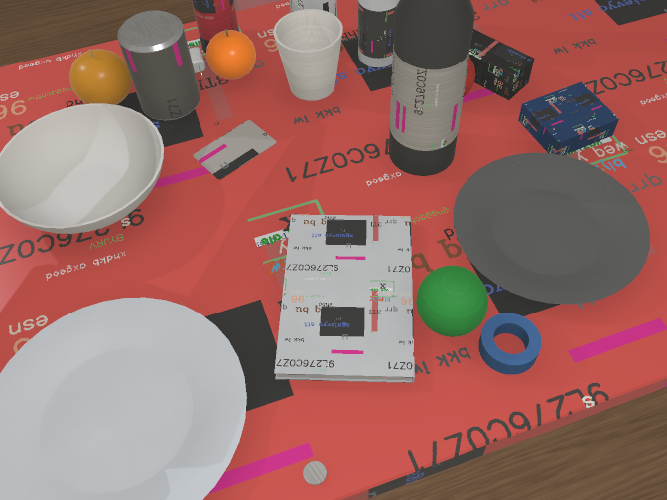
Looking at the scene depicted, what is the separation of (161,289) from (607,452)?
1.047 m

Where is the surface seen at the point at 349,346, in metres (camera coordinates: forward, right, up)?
(0.651, 0.015, -0.090)

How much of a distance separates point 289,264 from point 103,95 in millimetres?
329

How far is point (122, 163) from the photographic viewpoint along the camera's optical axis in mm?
810

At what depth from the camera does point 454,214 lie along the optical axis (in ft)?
2.401

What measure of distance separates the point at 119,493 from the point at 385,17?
0.600 meters

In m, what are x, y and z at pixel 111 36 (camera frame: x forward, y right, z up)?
(2.227, -0.707, 0.682)

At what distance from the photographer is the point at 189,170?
31.79 inches

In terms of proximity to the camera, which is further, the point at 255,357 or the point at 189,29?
the point at 189,29

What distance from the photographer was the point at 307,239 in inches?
28.61

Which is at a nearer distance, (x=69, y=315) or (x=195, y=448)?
(x=195, y=448)

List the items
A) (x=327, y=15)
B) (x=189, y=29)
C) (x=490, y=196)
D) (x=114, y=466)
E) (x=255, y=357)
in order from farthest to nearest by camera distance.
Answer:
(x=189, y=29), (x=327, y=15), (x=490, y=196), (x=255, y=357), (x=114, y=466)

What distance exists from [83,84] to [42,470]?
450 millimetres

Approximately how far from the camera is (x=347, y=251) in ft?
2.349

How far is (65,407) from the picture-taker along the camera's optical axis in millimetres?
634

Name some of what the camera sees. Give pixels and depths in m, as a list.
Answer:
- bowl (78, 168): 0.809 m
- book (347, 301): 0.681 m
- box (568, 119): 0.795 m
- card (234, 149): 0.824 m

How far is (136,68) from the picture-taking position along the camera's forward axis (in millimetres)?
794

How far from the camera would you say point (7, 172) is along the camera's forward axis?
76.3 cm
